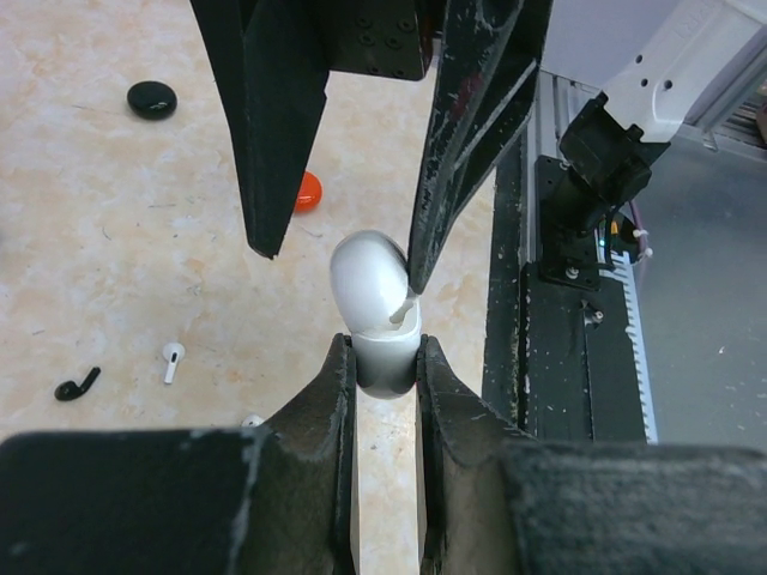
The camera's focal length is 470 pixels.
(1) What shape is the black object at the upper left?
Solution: It is a smooth, rounded oval.
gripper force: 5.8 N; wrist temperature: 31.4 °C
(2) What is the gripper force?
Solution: The gripper force is 5.8 N.
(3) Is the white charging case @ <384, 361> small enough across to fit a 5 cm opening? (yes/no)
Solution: Yes.
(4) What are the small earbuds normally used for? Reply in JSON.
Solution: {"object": "earbuds", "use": "listening to audio"}
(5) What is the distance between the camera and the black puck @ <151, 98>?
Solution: 49.6 cm.
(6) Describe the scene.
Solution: Dark gripper fingers hold a glossy white case above a beige, marbled surface. A black rounded object, a red one, and a black and a white earbud lie on the surface. Part of a white and black robot arm is mounted on a dark rail at the right.
